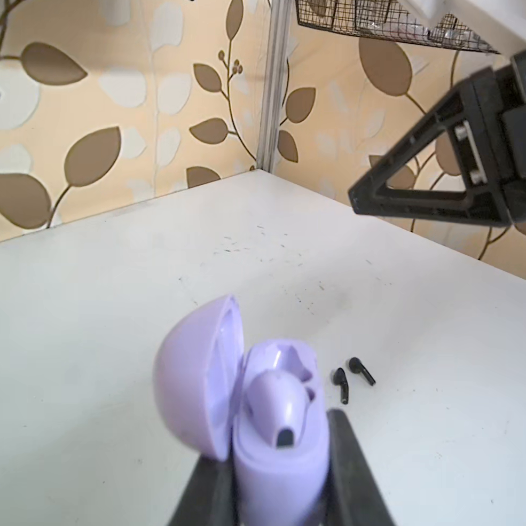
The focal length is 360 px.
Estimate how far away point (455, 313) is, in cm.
49.3
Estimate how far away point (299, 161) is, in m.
0.898
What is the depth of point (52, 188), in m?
0.554
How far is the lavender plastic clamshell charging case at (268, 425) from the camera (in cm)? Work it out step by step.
Real size ≈ 4.6 cm
Edge pixels: (184, 317), (321, 493)
Apparent size = √((321 - 184)² + (493 - 317)²) = 223 px
Depth = focal length · real size / apparent size = 360 · 4.6 / 223 = 7.4 cm
